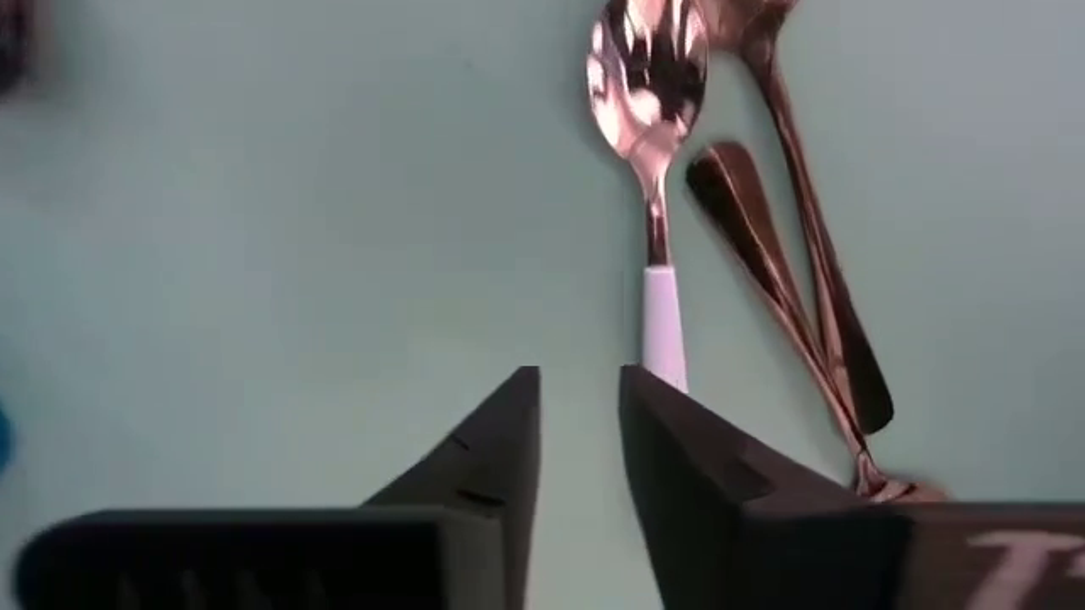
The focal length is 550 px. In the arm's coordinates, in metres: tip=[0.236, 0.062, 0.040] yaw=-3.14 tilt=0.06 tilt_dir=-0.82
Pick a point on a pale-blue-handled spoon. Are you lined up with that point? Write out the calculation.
Pale-blue-handled spoon: at (650, 153)
Going straight down, the gripper lands at: (586, 309)
Offset right in the picture ≈ 0.016 m
Offset up in the picture ≈ 0.046 m
Picture right, in the arm's axes = (cos(yaw), sin(yaw)) = (cos(-3.14), sin(-3.14)) = (-1.000, -0.002)
Picture up, in the arm's axes = (-sin(yaw), cos(yaw)) = (0.002, -1.000)
Move = offset right × picture right + offset up × picture up = 0.016 × (-1.000, -0.002) + 0.046 × (0.002, -1.000) = (-0.016, -0.046) m
Goal = tip + move = (0.236, 0.062) + (-0.016, -0.046) = (0.220, 0.016) m
Distance to move = √((-0.016)² + (-0.046)²) = 0.049 m
Lined up (within 0.02 m)? 0.049 ≥ 0.02, so no
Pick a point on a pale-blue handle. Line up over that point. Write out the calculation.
Pale-blue handle: at (667, 346)
Going straight down, the gripper lands at: (586, 309)
Offset right in the picture ≈ 0.024 m
Offset up in the picture ≈ -0.010 m
Picture right, in the arm's axes = (cos(yaw), sin(yaw)) = (cos(-3.14), sin(-3.14)) = (-1.000, -0.002)
Picture up, in the arm's axes = (-sin(yaw), cos(yaw)) = (0.002, -1.000)
Move = offset right × picture right + offset up × picture up = 0.024 × (-1.000, -0.002) + (-0.010) × (0.002, -1.000) = (-0.024, 0.010) m
Goal = tip + move = (0.236, 0.062) + (-0.024, 0.010) = (0.212, 0.072) m
Distance to move = √((-0.024)² + 0.010²) = 0.026 m
Lined up already (within 0.02 m)? 0.026 ≥ 0.02, so no
